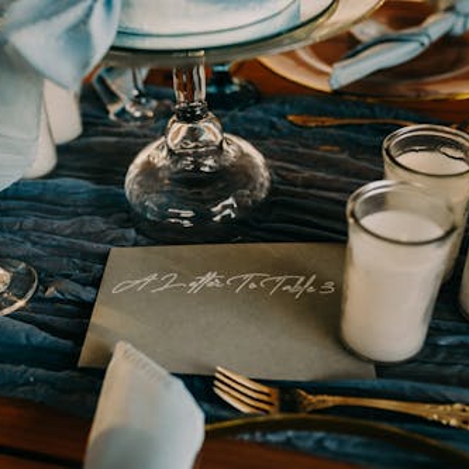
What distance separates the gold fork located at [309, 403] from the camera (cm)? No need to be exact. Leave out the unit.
58
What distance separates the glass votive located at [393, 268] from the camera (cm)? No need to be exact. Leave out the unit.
57
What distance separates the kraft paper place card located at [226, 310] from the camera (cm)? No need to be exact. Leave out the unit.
65
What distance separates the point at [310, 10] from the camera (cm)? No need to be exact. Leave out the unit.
65
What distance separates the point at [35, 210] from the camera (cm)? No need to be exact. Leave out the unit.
77
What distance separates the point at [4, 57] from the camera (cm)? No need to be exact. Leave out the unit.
63
